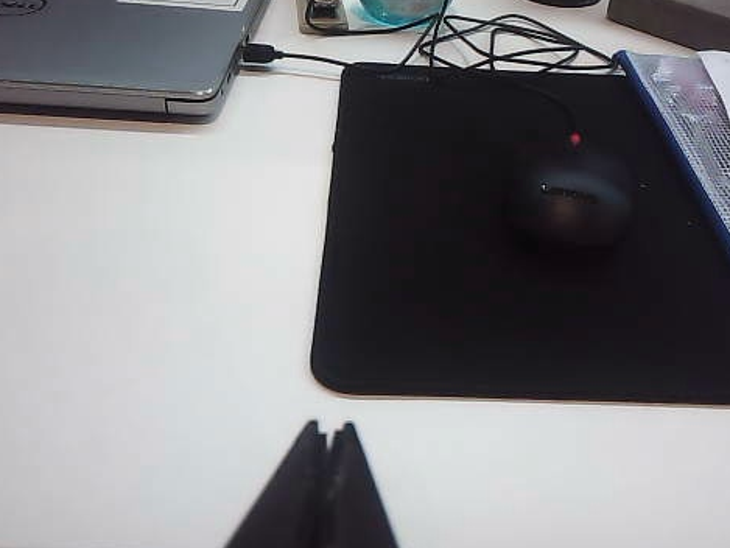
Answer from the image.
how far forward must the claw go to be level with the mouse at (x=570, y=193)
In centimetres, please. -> 22.3 cm
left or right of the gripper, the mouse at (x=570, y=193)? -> right
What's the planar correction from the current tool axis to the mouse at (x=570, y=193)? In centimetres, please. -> right: 8.7 cm / down: 10.2 cm
